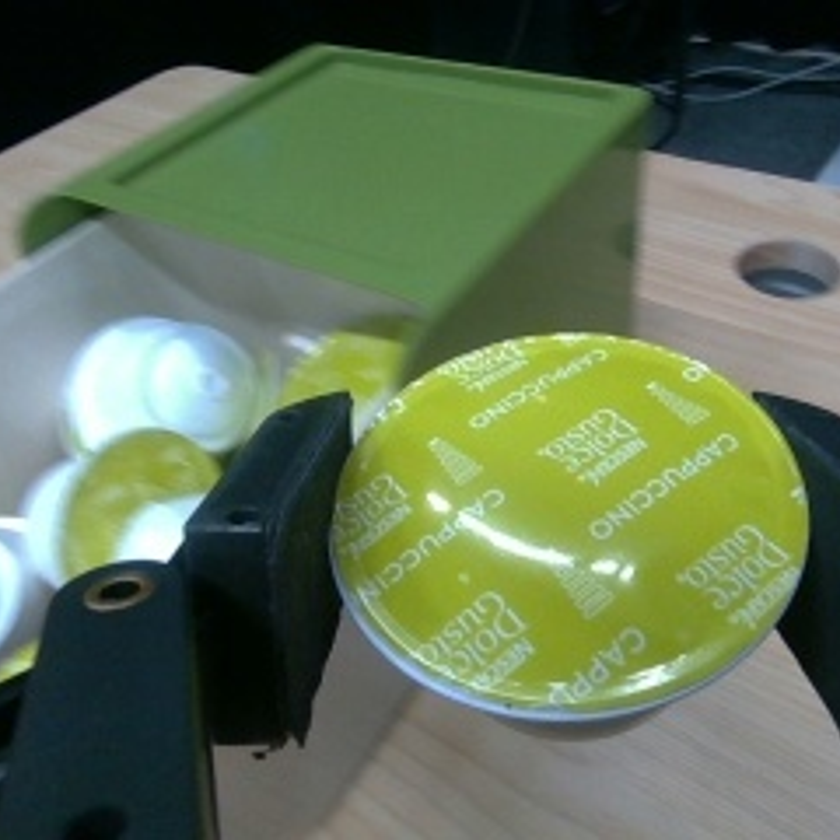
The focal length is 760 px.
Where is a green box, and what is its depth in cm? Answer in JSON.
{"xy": [425, 180], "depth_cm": 21.1}
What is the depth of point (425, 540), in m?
0.081
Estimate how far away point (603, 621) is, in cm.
7.4
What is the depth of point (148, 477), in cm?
18.9
